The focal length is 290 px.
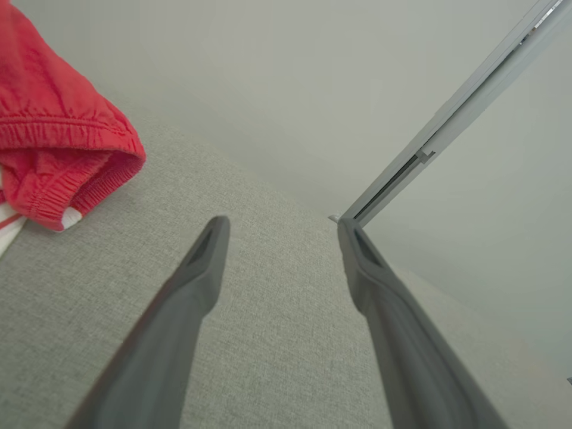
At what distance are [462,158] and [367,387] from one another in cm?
59.2

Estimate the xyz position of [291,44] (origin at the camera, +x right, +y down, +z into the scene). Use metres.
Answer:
(0.010, -0.334, 0.564)

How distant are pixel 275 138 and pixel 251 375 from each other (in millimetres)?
550

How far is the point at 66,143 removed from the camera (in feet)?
0.561

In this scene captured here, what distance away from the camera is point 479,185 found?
0.671m

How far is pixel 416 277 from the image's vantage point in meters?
0.456

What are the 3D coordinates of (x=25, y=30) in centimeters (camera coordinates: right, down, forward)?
(-14.3, -10.2, 15.3)

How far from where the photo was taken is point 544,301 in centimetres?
82.0

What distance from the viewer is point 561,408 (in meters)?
0.417

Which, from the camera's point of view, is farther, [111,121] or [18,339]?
[111,121]

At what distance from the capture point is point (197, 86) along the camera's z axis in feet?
2.065

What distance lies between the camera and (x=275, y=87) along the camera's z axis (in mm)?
610

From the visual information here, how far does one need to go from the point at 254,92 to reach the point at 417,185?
436 mm

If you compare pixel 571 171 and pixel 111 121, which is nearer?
pixel 111 121

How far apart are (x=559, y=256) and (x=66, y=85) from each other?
1.045 m

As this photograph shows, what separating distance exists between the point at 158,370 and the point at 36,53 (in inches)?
7.51

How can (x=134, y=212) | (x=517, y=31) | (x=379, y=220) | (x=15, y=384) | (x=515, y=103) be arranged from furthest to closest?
(x=379, y=220), (x=515, y=103), (x=517, y=31), (x=134, y=212), (x=15, y=384)

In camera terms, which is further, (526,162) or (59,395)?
(526,162)

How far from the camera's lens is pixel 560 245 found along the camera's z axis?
721mm

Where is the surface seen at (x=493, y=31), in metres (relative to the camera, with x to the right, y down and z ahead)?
(0.385, -0.342, 0.510)

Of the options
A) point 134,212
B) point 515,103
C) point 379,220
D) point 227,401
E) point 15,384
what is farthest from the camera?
point 379,220

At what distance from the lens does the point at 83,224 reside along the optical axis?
0.684 feet
